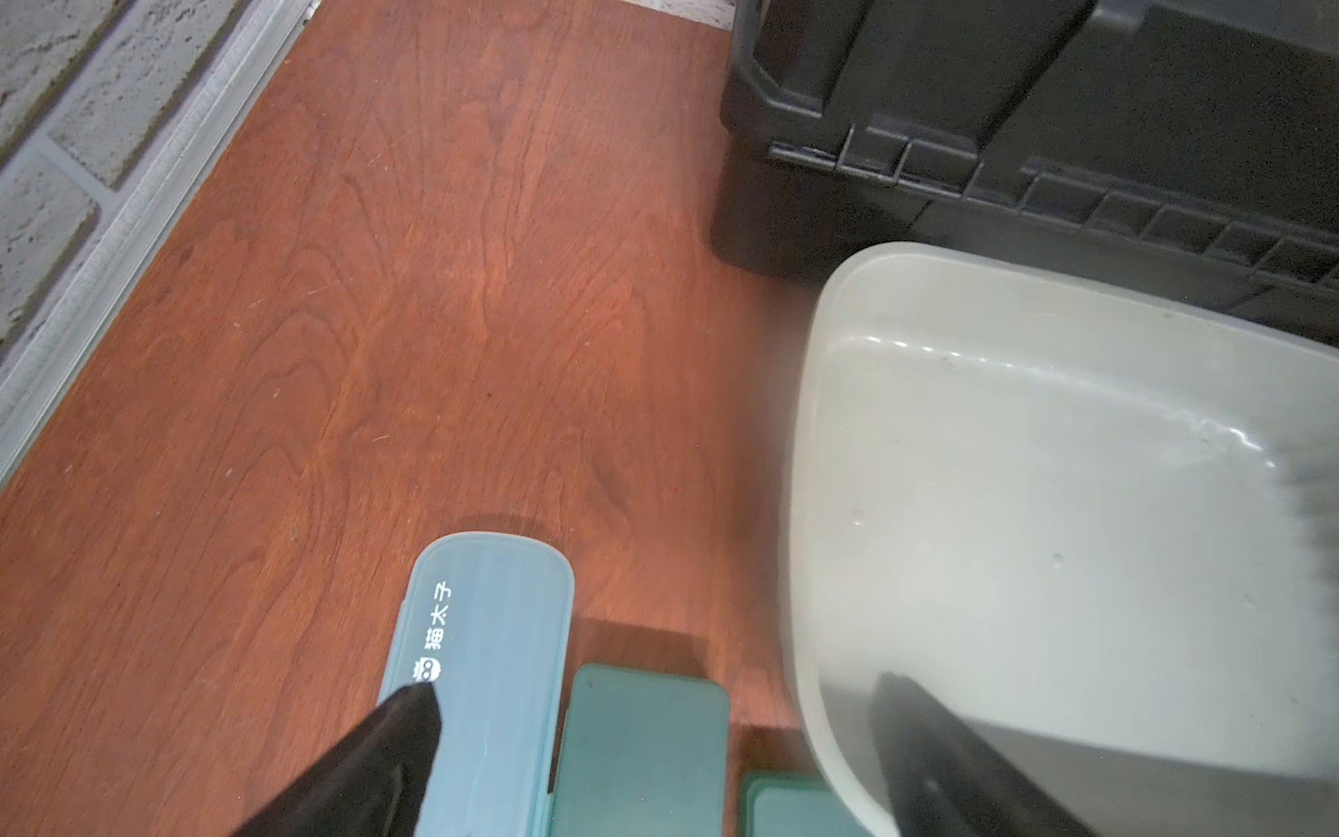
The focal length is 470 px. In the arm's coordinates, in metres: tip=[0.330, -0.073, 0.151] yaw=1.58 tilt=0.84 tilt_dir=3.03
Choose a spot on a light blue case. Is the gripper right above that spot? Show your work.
Light blue case: at (490, 585)
Where the gripper would land: (622, 654)
Gap right in the picture ~ -0.062 m
Gap up in the picture ~ 0.029 m
Picture right, in the arm's axes = (cos(yaw), sin(yaw)) = (cos(1.58), sin(1.58)) = (-0.009, 1.000)
Picture up, in the arm's axes = (-sin(yaw), cos(yaw)) = (-1.000, -0.009)
Move = gap right * picture right + gap up * picture up = -0.062 * (-0.009, 1.000) + 0.029 * (-1.000, -0.009) = (-0.028, -0.062) m
Goal = tip + move = (0.330, -0.073) + (-0.028, -0.062) = (0.302, -0.135) m
Distance to move = sqrt((-0.028)**2 + (-0.062)**2) = 0.068 m
Lined up (within 0.02 m)? 0.068 >= 0.02, so no
